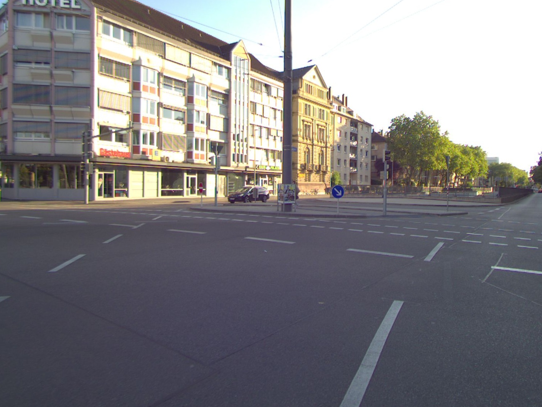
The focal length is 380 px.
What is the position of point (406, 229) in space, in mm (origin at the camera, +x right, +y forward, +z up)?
(4484, 12430, -838)

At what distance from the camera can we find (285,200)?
57.6 feet

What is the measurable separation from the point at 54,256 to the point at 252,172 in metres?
51.5

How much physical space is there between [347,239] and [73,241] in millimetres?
6800

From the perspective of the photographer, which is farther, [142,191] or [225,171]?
[225,171]

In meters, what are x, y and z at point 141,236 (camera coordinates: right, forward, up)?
(-3.38, 10.23, -0.82)

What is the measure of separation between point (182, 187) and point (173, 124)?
21.6 feet

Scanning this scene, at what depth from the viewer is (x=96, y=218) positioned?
50.1 feet

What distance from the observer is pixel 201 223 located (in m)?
13.5

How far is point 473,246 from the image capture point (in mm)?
9386

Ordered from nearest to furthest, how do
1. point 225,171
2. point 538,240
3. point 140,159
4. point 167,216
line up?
point 538,240, point 167,216, point 140,159, point 225,171

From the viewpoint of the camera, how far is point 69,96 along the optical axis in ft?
111

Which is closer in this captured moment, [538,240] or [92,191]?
[538,240]

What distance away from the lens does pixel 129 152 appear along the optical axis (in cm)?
3724

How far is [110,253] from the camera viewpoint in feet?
26.1

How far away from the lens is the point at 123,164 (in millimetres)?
37175

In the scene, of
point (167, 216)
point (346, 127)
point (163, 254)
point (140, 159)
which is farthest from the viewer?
point (346, 127)

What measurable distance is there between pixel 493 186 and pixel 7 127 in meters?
43.2

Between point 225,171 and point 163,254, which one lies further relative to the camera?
point 225,171

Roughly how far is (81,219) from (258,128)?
36.7 metres

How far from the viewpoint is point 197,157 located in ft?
144

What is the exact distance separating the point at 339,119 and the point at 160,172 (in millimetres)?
46403

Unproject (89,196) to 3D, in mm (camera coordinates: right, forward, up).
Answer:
(-16187, 35021, 635)
